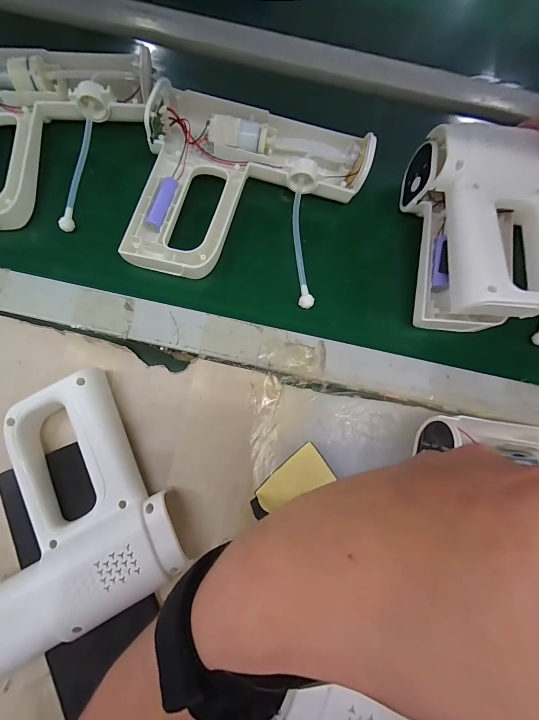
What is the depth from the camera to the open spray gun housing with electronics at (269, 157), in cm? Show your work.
Edge pixels: (143, 116), (367, 176)
Physical size parallel to the image plane: about 22.5 cm
Size in pixels = sqrt((367 - 143)^2 + (176 - 116)^2) = 232 px
Focal length: about 320 px
Distance = focal length * physical size / size in pixels = 320 * 22.5 / 232 = 31.0 cm
